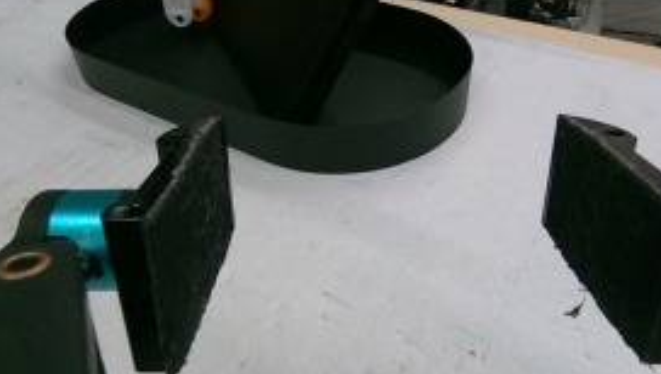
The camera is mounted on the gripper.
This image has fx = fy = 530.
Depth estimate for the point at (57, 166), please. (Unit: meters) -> The depth is 0.297 m.
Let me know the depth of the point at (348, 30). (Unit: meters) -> Around 0.274 m.
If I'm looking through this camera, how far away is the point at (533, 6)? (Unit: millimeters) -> Approximately 1829 mm.
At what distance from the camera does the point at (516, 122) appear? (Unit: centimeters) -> Depth: 30.0 cm.
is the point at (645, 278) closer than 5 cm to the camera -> no
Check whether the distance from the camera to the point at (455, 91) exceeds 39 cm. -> no
